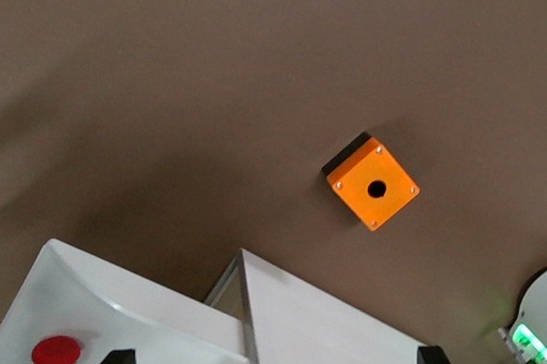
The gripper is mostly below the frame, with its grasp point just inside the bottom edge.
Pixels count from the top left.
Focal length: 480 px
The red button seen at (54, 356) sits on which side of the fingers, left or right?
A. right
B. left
B
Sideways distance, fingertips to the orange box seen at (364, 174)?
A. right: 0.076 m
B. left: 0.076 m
A
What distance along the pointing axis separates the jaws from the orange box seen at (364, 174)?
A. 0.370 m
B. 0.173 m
A
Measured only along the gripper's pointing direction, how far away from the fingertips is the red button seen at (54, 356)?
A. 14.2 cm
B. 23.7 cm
B
